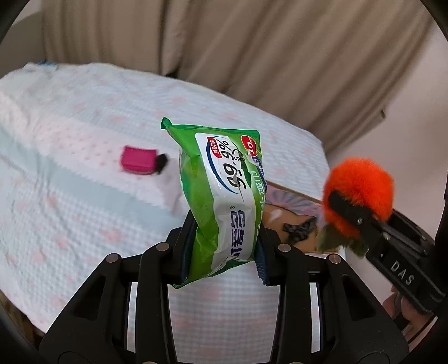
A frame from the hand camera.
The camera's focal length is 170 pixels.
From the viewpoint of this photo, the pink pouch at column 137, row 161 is 41 cm away.
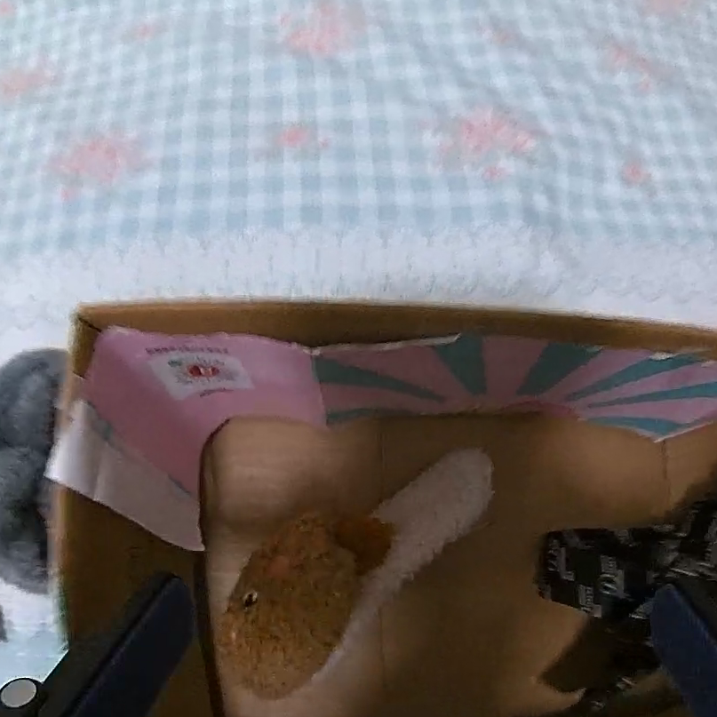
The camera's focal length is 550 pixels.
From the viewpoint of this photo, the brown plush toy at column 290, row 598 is 17 cm away.
